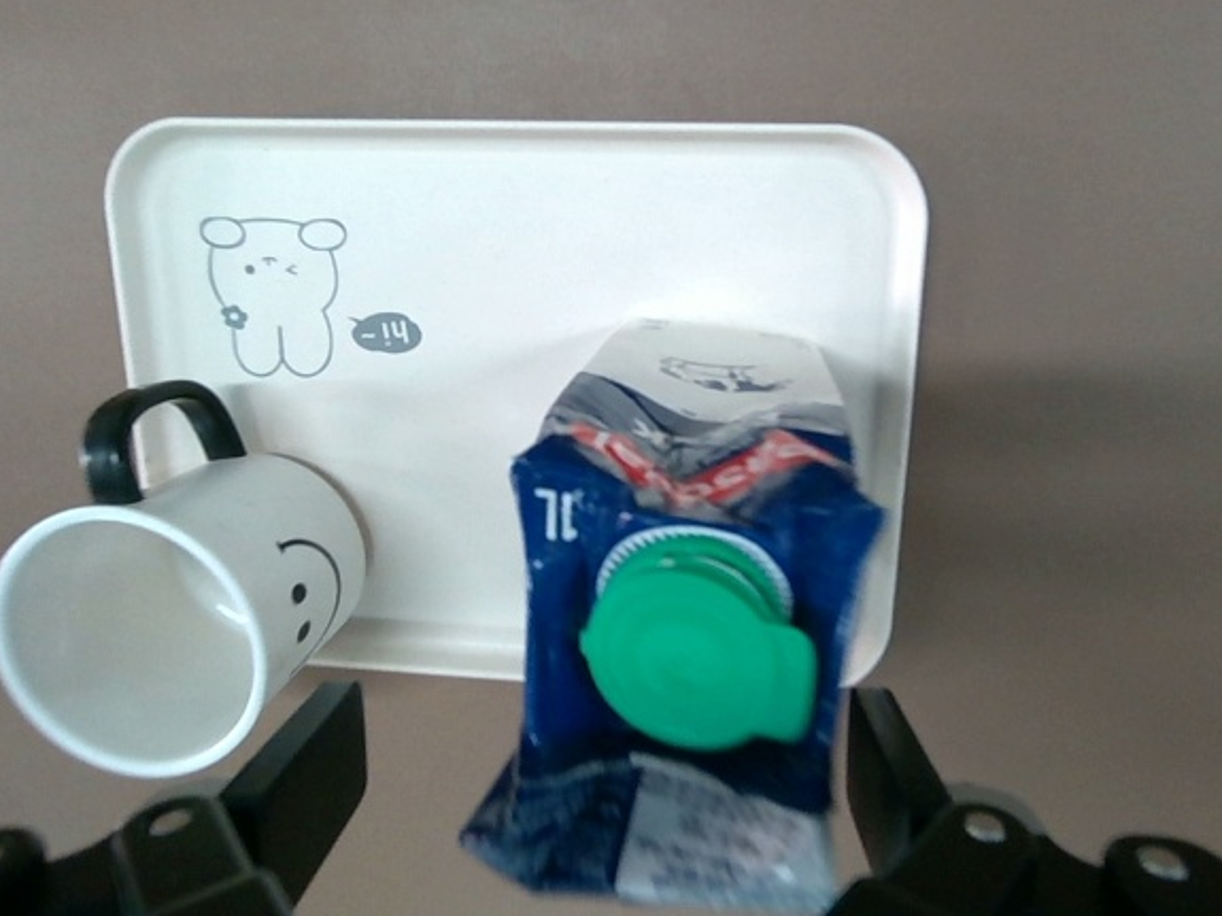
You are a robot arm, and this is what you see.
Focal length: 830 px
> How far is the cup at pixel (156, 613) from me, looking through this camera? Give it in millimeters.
315 mm
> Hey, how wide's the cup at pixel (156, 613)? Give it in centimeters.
8.8 cm
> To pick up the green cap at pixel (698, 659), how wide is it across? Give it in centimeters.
3.4 cm
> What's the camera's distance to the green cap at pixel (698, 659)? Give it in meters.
0.126 m
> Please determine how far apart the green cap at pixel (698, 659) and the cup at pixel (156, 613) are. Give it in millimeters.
280 mm
